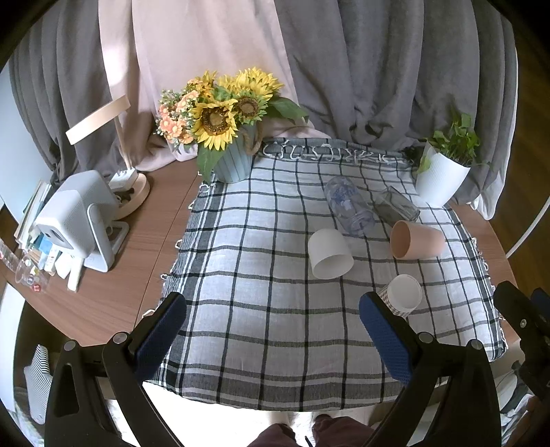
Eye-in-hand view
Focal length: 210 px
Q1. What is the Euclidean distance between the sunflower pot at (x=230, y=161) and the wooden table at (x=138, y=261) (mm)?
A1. Around 306 mm.

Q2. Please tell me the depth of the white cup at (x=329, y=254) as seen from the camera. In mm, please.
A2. Around 302 mm.

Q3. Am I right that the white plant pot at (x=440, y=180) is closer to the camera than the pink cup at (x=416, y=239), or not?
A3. No.

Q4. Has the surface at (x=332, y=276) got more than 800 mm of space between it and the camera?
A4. No.

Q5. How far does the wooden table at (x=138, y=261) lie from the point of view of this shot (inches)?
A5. Around 15 in.

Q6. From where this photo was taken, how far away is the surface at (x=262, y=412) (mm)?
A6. Around 219 mm.

